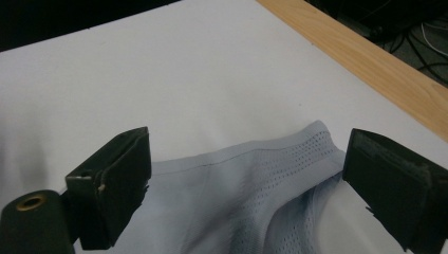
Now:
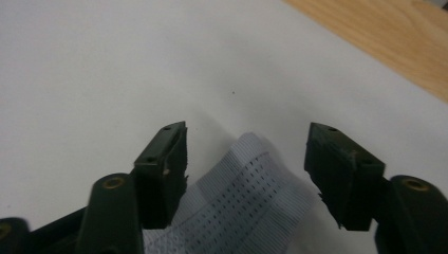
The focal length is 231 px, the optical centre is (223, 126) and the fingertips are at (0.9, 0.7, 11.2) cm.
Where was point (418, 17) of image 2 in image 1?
[436, 94]
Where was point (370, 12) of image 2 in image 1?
[400, 84]
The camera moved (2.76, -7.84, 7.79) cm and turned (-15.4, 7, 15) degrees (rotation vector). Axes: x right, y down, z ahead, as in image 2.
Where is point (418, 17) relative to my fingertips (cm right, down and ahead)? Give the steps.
In image 1: (436, 94)
Lens distortion: small
Corrected for the turn = (436, 94) rotated by (15.4, -7, -15) degrees = (385, -19)
Shift in y = -19 - 17 = -36 px
Pixels from centre = -19 - 126 = -145 px
Depth = (focal length × move down - pixels from centre × move ahead) / shift = (231 × (-7.84) - (-145) × 7.79) / (-36) = (-1811.04 - (-1129.55)) / (-36) = -681.49 / (-36) = 18.9 cm
Right of the camera ≈ 16.2 cm
Down from the camera ≈ -9.0 cm
From the fingertips = (right, down, depth) - fingertips = (16.2, -9.0, 18.9) - (0.9, 0.7, 11.2) = (15.3, -9.7, 7.7) cm
Between the fingers? no
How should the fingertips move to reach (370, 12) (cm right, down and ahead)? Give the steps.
In image 1: (400, 84)
Lens distortion: small
Corrected for the turn = (400, 84) rotated by (15.4, -7, -15) degrees = (351, -22)
Shift in y = -22 - 12 = -34 px
Pixels from centre = -22 - 126 = -148 px
Depth = (focal length × move down - pixels from centre × move ahead) / shift = (231 × (-7.84) - (-148) × 7.79) / (-34) = (-1811.04 - (-1152.92)) / (-34) = -658.12 / (-34) = 19.4 cm
Right of the camera ≈ 12.5 cm
Down from the camera ≈ -9.7 cm
From the fingertips = (right, down, depth) - fingertips = (12.5, -9.7, 19.4) - (0.9, 0.7, 11.2) = (11.6, -10.4, 8.2) cm
Between the fingers? no
